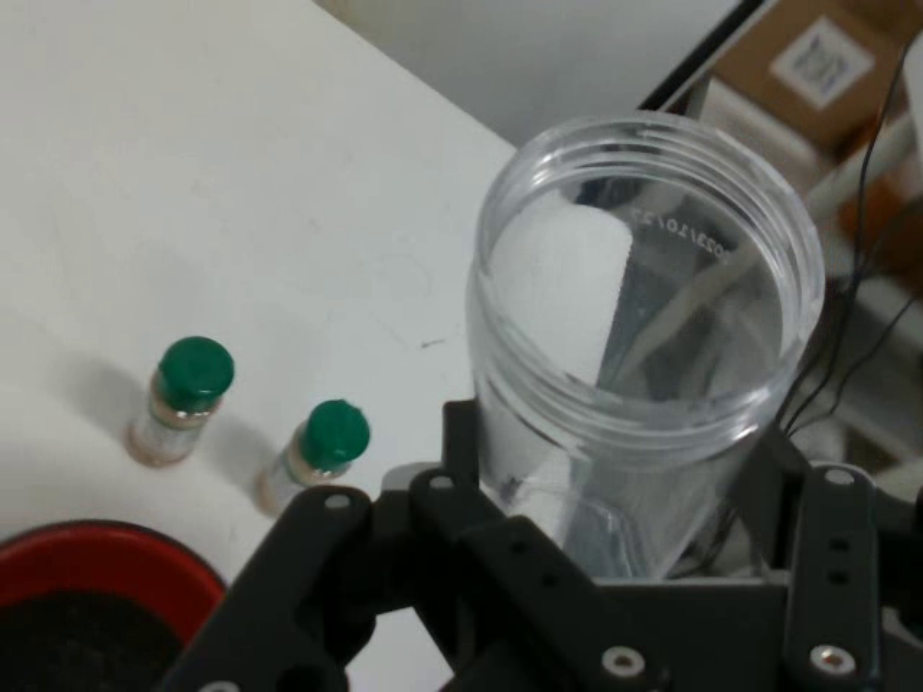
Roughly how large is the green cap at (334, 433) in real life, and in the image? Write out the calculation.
True size ~ 3.9 cm
Edge pixels: (308, 460), (359, 409)
Size in pixels = sqrt((359 - 308)**2 + (460 - 409)**2) = 72 px
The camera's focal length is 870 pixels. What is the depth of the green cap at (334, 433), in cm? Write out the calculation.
Distance from the camera = focal length * true size / size in pixels = 870 * 3.9 / 72 = 47.1 cm
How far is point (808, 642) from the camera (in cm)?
10.0
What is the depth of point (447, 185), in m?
0.76
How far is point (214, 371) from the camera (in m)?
0.46
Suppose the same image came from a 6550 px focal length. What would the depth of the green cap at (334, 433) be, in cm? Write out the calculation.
Distance from the camera = focal length * true size / size in pixels = 6550 * 3.9 / 72 = 354.8 cm
